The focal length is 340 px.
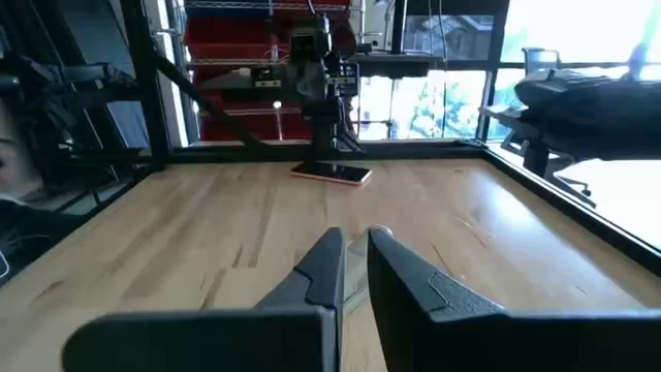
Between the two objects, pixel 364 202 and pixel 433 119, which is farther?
pixel 433 119

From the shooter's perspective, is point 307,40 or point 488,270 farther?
point 307,40

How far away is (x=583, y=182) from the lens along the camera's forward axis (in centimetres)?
258.0

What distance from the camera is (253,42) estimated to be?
2.27m

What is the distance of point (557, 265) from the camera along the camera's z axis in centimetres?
38.9

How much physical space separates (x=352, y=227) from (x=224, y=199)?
237mm

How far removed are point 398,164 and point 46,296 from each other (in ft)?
2.05

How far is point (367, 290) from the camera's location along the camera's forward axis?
0.34 m

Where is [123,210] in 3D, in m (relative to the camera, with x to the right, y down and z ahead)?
(-0.335, 0.037, 0.538)

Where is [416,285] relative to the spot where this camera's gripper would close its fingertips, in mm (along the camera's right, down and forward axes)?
(7, 1, -41)

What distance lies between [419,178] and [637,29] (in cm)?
426.5

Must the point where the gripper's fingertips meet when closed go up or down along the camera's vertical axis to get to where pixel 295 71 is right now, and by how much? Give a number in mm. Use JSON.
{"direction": "up", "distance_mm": 211}

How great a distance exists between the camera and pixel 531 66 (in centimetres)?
226.1

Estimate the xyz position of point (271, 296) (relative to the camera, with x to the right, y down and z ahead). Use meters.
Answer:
(-0.011, 0.021, 0.064)

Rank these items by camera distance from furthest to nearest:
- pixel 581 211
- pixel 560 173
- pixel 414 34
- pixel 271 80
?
pixel 414 34
pixel 560 173
pixel 271 80
pixel 581 211

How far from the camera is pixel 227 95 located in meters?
1.14

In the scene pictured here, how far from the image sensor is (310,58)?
0.56 m

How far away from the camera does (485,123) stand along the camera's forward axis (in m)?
3.69

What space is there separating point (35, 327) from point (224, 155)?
50.9 centimetres

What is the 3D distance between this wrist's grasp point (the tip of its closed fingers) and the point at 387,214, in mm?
414

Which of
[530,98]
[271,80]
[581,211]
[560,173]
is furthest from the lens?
[560,173]

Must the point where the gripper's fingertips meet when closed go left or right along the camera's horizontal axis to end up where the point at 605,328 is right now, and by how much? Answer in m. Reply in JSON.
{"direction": "right", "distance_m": 0.019}

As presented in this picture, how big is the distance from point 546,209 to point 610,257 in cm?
13.5

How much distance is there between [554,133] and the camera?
3.713 feet

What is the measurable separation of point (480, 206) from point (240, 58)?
7.037ft

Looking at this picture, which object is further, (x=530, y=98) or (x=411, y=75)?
(x=530, y=98)

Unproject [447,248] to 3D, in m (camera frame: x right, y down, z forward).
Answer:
(0.148, 0.077, 0.423)
